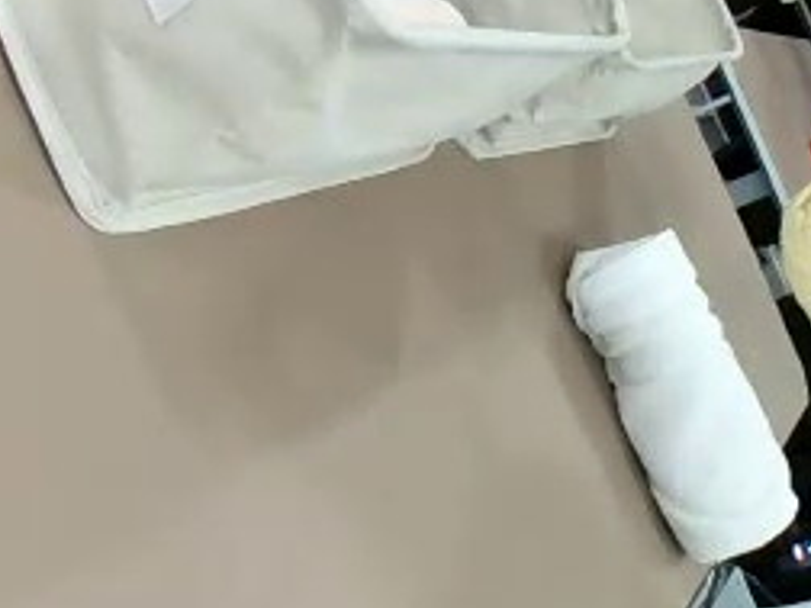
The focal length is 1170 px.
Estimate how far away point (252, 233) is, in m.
0.471
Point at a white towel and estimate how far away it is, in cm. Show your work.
Location: (693, 413)
Opposite edges: (614, 245), (751, 547)
Size in the image = sqrt((751 - 614)**2 + (547 - 245)**2) = 332 px
Physical size ~ 20.7 cm
Distance = focal length * physical size / size in the image = 1170 * 20.7 / 332 = 72.9 cm
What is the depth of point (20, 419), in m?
0.338
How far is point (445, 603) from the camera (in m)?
0.510
